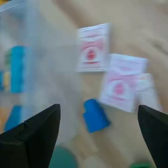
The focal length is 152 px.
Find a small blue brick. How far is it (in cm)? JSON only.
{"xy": [95, 114], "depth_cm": 27.7}
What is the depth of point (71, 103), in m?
0.343
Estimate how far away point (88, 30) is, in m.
0.306
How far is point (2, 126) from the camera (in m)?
0.447
